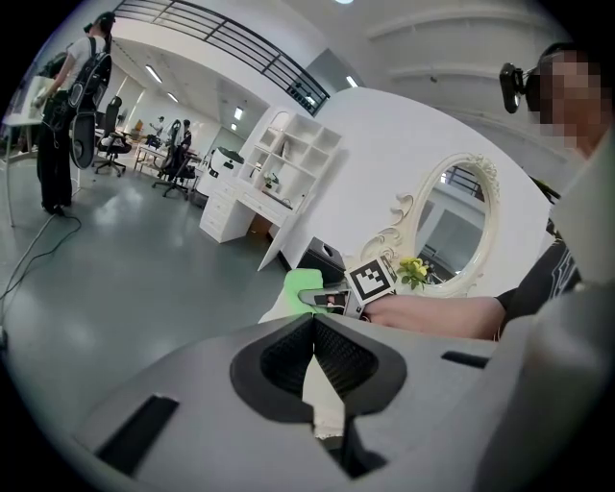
The distance between the lens and the green cloth seen at (300,285) is 0.32 meters.
Along the depth axis, the point at (344,191) lies beyond the point at (256,339) by 1.60 meters.
The point at (351,168) appears at a camera distance of 1.66 meters.
The distance between the lens and the point at (415,169) is 1.18 meters.
In terms of distance to the camera, between the point at (238,210) and the point at (352,294) the larger belongs to the point at (238,210).
The distance of the point at (192,240) from the point at (256,339) is about 1.78 meters.
The camera depth at the point at (192,240) is 1.33 meters.
